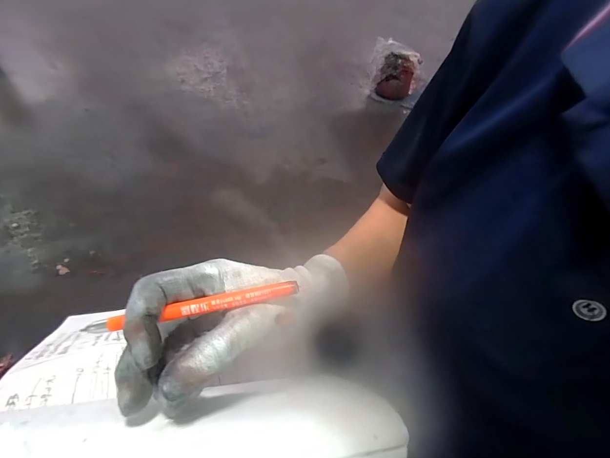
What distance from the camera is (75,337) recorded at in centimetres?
35.5

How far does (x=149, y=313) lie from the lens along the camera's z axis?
0.19 metres

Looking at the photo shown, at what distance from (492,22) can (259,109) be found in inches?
53.49

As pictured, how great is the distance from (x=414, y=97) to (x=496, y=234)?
1.51m

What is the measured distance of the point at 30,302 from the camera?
797 mm

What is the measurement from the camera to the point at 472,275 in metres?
0.20

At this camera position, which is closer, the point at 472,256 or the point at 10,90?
the point at 472,256

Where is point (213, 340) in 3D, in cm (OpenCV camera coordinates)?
(-5.3, 6.5, 19.0)

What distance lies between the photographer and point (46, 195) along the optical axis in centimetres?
104.8

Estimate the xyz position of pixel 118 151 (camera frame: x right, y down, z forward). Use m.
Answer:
(-0.724, -0.303, 1.258)

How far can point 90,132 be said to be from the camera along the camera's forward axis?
1203mm

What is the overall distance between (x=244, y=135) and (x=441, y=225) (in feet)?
3.87

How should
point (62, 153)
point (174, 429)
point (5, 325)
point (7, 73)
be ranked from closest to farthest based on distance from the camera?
1. point (174, 429)
2. point (5, 325)
3. point (62, 153)
4. point (7, 73)

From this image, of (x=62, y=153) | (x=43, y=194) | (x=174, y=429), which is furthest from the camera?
(x=62, y=153)

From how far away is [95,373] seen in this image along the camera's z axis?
300mm

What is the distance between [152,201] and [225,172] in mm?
287

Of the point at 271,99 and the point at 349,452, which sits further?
the point at 271,99

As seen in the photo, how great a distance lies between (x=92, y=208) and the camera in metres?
0.95

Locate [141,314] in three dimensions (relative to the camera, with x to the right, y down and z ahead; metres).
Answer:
(-0.094, 0.049, 0.185)

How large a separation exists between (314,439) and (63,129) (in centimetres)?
140.9

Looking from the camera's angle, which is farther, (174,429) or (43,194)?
(43,194)

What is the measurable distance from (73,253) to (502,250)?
104.9 centimetres

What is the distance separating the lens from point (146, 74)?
1518 mm
